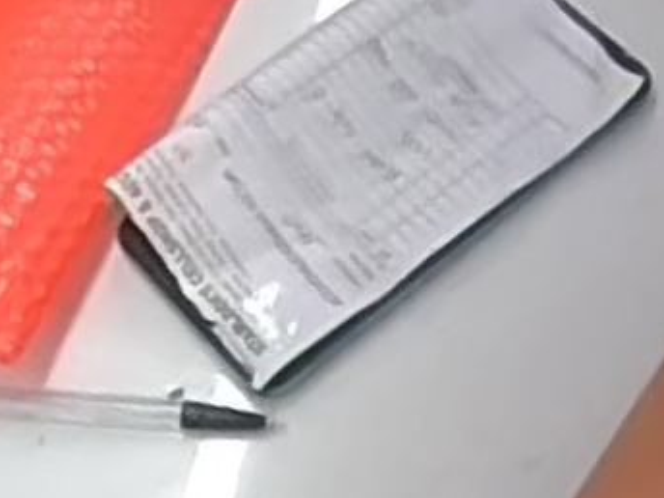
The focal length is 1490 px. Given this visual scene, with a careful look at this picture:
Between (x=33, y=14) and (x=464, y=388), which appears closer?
(x=464, y=388)

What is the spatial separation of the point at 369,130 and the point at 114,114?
77mm

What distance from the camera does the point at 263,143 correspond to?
440 mm

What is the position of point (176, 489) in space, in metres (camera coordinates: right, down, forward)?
(-0.042, 0.064, 0.411)

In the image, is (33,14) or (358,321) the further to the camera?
(33,14)

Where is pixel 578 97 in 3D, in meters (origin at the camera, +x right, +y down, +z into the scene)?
(0.076, -0.047, 0.454)

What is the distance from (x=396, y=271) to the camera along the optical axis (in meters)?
0.427

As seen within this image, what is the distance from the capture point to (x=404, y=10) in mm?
461

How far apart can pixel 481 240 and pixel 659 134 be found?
0.073m

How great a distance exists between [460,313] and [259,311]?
57 mm

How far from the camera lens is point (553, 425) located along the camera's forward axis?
41.1 cm

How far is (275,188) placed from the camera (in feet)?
1.436

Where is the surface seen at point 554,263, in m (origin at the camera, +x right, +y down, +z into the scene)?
(0.065, 0.004, 0.430)

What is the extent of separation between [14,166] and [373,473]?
13.7cm

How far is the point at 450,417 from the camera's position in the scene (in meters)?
0.413

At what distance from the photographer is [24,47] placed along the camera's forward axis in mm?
463

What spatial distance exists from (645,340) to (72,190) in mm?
171

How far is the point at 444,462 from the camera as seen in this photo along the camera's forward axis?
40.9cm

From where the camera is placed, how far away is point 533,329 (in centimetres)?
42.2

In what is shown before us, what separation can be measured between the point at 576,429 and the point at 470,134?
9.7 cm
